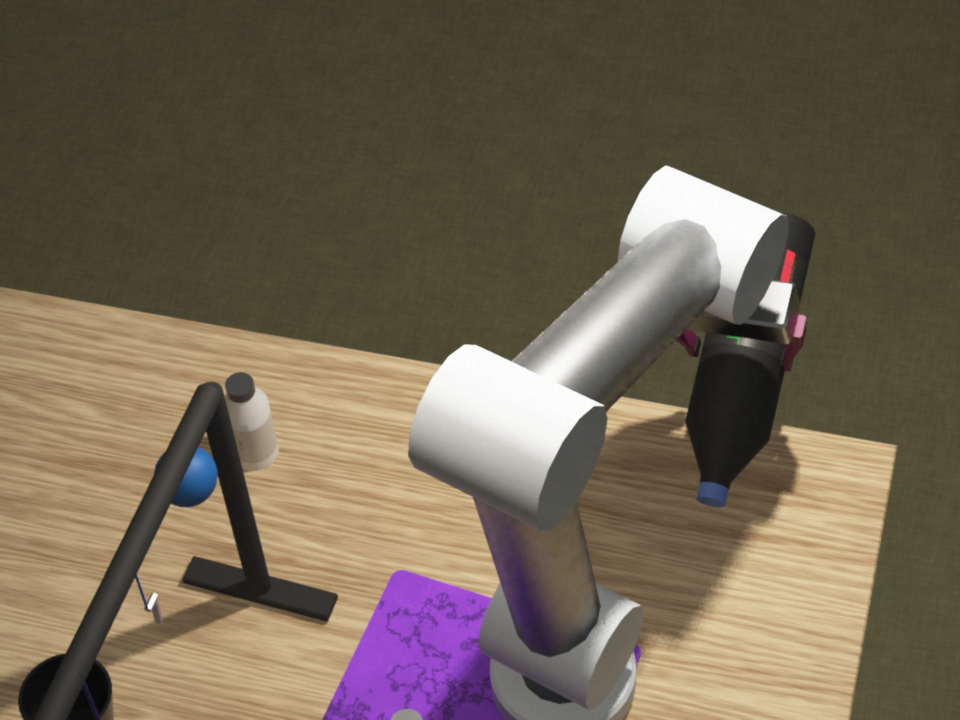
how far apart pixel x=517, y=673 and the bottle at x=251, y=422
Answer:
Approximately 1.3 feet.
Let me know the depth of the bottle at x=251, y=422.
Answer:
Somewhere near 7.5 feet.
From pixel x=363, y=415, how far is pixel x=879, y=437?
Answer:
It comes to 3.5 feet.
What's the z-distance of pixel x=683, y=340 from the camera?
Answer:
Roughly 7.3 feet from the viewpoint.
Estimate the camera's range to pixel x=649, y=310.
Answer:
About 6.1 feet.
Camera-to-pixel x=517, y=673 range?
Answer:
Estimated at 7.0 feet.
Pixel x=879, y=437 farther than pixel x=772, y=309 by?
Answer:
Pixel x=879, y=437 sits 3.5 feet further back.
